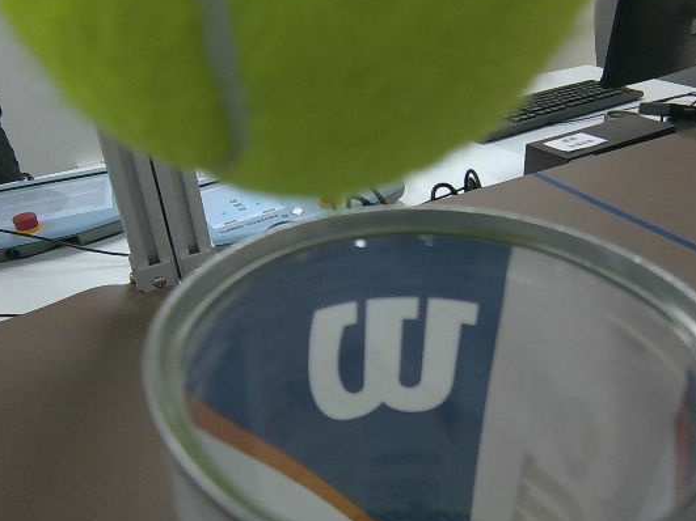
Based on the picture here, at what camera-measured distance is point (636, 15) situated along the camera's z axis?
814 mm

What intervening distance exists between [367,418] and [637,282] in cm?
7.2

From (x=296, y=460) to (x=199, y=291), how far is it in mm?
42

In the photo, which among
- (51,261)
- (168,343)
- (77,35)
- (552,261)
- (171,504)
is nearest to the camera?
(77,35)

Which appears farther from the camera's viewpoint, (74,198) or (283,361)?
(74,198)

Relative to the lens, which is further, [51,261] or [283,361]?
[51,261]

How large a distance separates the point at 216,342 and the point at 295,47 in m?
0.079

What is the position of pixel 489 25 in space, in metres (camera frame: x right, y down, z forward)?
(0.014, -0.024, 0.062)

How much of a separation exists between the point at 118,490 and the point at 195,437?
0.870ft

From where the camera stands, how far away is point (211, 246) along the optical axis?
51.4 cm

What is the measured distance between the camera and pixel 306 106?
67 millimetres

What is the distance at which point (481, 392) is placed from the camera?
129 millimetres

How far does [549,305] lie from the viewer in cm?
13.8

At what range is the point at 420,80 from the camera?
0.065 metres

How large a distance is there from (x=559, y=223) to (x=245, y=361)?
0.497 metres

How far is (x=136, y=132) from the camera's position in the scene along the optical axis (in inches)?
2.83

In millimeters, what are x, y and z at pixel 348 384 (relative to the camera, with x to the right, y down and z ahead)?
(0, 27, 129)

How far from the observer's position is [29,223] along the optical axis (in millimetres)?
810

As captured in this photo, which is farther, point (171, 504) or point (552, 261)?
point (171, 504)

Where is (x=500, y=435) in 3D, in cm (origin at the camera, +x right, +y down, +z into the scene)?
(3.1, 3.6, 12.4)

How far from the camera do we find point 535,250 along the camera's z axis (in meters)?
0.146

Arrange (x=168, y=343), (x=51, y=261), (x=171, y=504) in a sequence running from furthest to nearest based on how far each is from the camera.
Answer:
(x=51, y=261)
(x=171, y=504)
(x=168, y=343)

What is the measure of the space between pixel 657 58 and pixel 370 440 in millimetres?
939
